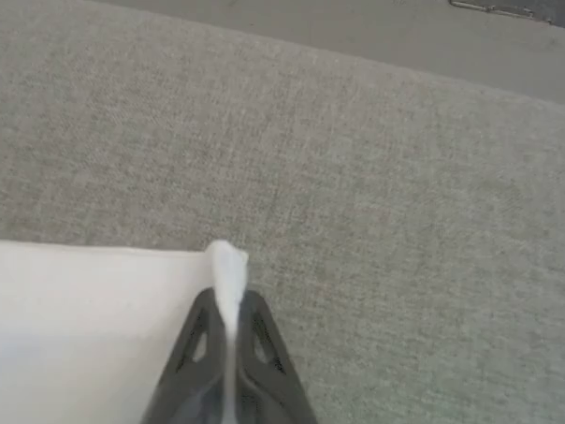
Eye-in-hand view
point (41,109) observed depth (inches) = 4.5
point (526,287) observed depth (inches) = 4.3
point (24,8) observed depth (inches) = 5.1
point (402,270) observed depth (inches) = 4.2
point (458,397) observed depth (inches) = 3.8
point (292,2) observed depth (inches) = 22.4
